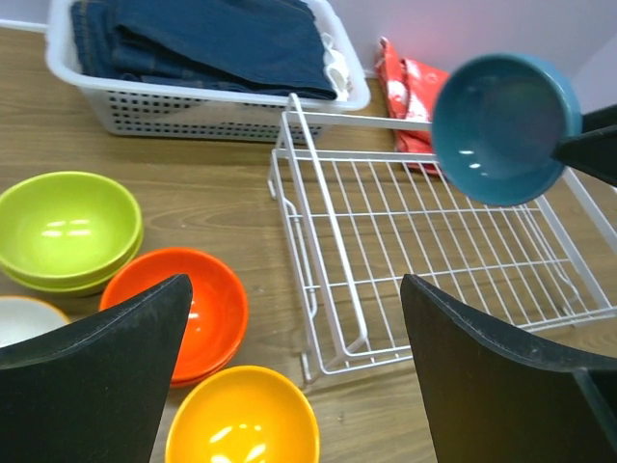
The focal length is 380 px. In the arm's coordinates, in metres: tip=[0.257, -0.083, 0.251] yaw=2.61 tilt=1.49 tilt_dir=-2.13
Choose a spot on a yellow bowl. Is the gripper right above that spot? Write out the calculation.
Yellow bowl: pixel (247, 415)
Where the gripper would land: (233, 393)
Gap right in the image: about 0.015 m
Gap up in the image: about -0.013 m
Image right, in the arm's axes = (cos(yaw), sin(yaw)) = (cos(2.61), sin(2.61)) = (-0.862, 0.507)
Image up, in the arm's axes = (-sin(yaw), cos(yaw)) = (-0.507, -0.862)
Move = gap right * image right + gap up * image up = 0.015 * (-0.862, 0.507) + (-0.013) * (-0.507, -0.862) = (-0.006, 0.019) m
Target = tip + move = (0.257, -0.083) + (-0.006, 0.019) = (0.251, -0.064) m
Distance to move = sqrt((-0.006)^2 + 0.019^2) = 0.01992 m
Lined up (within 0.02 m)? 0.01992 < 0.02, so yes
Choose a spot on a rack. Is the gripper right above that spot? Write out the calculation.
Rack: pixel (468, 250)
Where the gripper would land: (233, 393)
Gap right in the image: about 0.306 m
Gap up in the image: about 0.215 m
Image right, in the arm's axes = (cos(yaw), sin(yaw)) = (cos(2.61), sin(2.61)) = (-0.862, 0.507)
Image up, in the arm's axes = (-sin(yaw), cos(yaw)) = (-0.507, -0.862)
Move = gap right * image right + gap up * image up = 0.306 * (-0.862, 0.507) + 0.215 * (-0.507, -0.862) = (-0.373, -0.030) m
Target = tip + move = (0.257, -0.083) + (-0.373, -0.030) = (-0.116, -0.113) m
Distance to move = sqrt((-0.373)^2 + (-0.030)^2) = 0.374 m
Lined up (within 0.02 m)? 0.374 >= 0.02, so no
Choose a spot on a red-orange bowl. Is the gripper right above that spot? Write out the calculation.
Red-orange bowl: pixel (217, 323)
Where the gripper would land: (233, 393)
Gap right in the image: about -0.020 m
Gap up in the image: about 0.056 m
Image right, in the arm's axes = (cos(yaw), sin(yaw)) = (cos(2.61), sin(2.61)) = (-0.862, 0.507)
Image up, in the arm's axes = (-sin(yaw), cos(yaw)) = (-0.507, -0.862)
Move = gap right * image right + gap up * image up = -0.020 * (-0.862, 0.507) + 0.056 * (-0.507, -0.862) = (-0.011, -0.058) m
Target = tip + move = (0.257, -0.083) + (-0.011, -0.058) = (0.246, -0.141) m
Distance to move = sqrt((-0.011)^2 + (-0.058)^2) = 0.059 m
Lined up (within 0.02 m)? 0.059 >= 0.02, so no
